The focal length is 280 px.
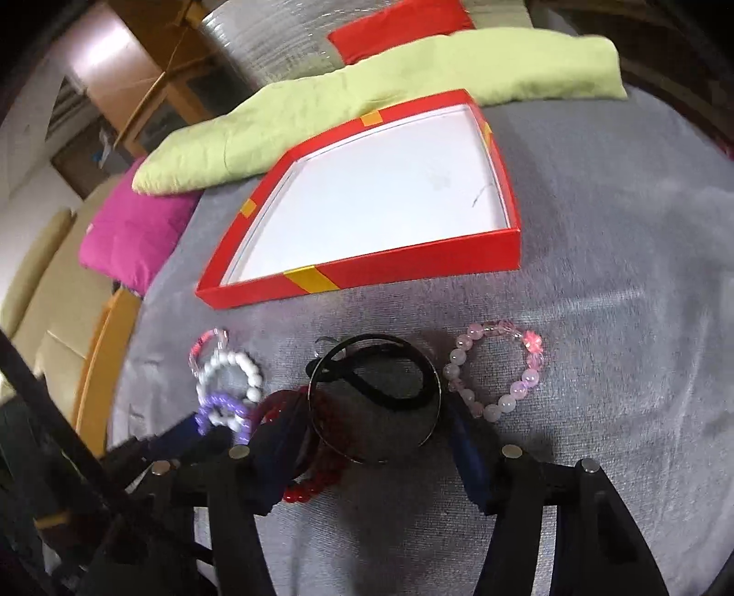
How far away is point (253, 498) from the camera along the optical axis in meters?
0.063

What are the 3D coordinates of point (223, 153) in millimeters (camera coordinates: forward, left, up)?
(344, 237, 270)

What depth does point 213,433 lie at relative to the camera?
15.1 cm

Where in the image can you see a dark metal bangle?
(376, 399)

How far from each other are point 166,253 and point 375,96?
0.466 m

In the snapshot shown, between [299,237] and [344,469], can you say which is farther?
[299,237]

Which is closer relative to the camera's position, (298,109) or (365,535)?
(365,535)

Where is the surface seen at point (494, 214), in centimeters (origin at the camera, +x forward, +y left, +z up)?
(15.9, -7.8, 6.9)

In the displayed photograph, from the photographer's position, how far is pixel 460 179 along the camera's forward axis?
187 millimetres

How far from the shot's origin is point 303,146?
1.093 feet

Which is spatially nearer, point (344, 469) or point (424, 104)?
point (344, 469)

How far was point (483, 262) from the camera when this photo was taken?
0.138 m

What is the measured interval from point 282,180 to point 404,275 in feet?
0.914

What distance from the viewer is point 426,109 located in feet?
0.887

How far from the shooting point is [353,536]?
0.345 ft

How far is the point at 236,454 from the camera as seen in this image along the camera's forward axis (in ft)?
0.238

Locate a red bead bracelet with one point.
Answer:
[312,491]

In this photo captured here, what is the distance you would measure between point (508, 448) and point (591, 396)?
0.181ft

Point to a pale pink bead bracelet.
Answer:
[500, 367]

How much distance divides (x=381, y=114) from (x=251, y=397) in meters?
0.345
